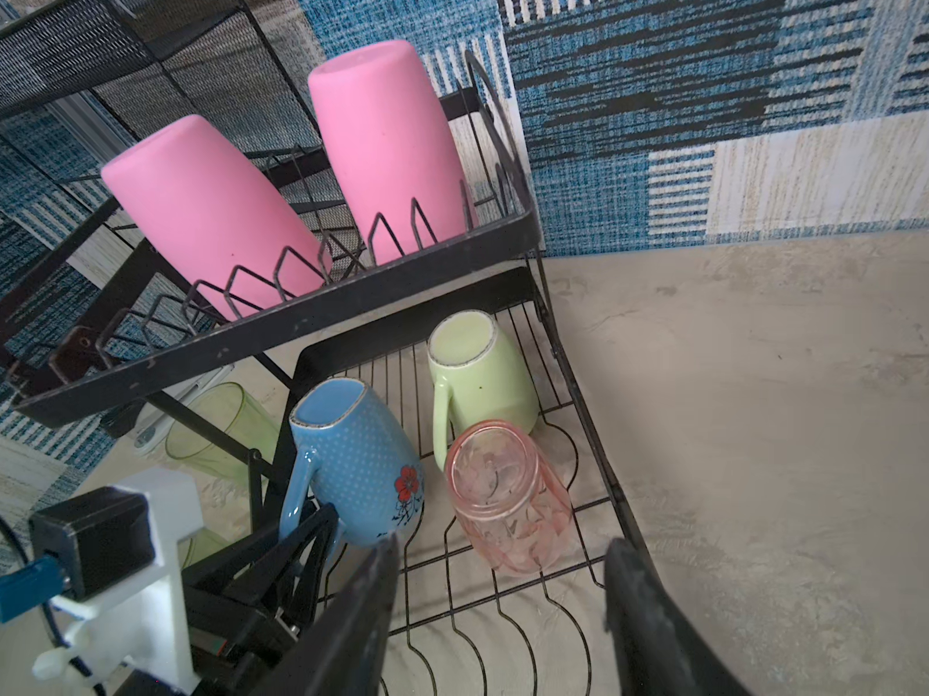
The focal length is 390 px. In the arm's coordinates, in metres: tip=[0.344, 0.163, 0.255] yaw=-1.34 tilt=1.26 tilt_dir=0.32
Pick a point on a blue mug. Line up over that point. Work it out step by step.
Blue mug: at (359, 465)
Going straight down, the gripper lands at: (603, 690)
Gap right in the picture ≈ -0.143 m
Gap up in the picture ≈ 0.111 m
Picture right, in the arm's axes = (cos(yaw), sin(yaw)) = (cos(-1.34), sin(-1.34)) = (0.229, -0.973)
Picture up, in the arm's axes = (-sin(yaw), cos(yaw)) = (0.973, 0.229)
Move = gap right * picture right + gap up * picture up = -0.143 * (0.229, -0.973) + 0.111 * (0.973, 0.229) = (0.075, 0.165) m
New position = tip + move = (0.344, 0.163) + (0.075, 0.165) = (0.419, 0.328) m
Distance to move = sqrt(0.075^2 + 0.165^2) = 0.181 m
Lined up to begin with (within 0.02 m)? 0.181 >= 0.02, so no
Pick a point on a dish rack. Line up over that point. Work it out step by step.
Dish rack: at (479, 629)
Going straight down, the gripper lands at: (603, 690)
Gap right in the picture ≈ -0.084 m
Gap up in the picture ≈ 0.034 m
Picture right, in the arm's axes = (cos(yaw), sin(yaw)) = (cos(-1.34), sin(-1.34)) = (0.229, -0.973)
Picture up, in the arm's axes = (-sin(yaw), cos(yaw)) = (0.973, 0.229)
Move = gap right * picture right + gap up * picture up = -0.084 * (0.229, -0.973) + 0.034 * (0.973, 0.229) = (0.014, 0.090) m
New position = tip + move = (0.344, 0.163) + (0.014, 0.090) = (0.358, 0.253) m
Distance to move = sqrt(0.014^2 + 0.090^2) = 0.091 m
Lined up to begin with (within 0.02 m)? 0.091 >= 0.02, so no
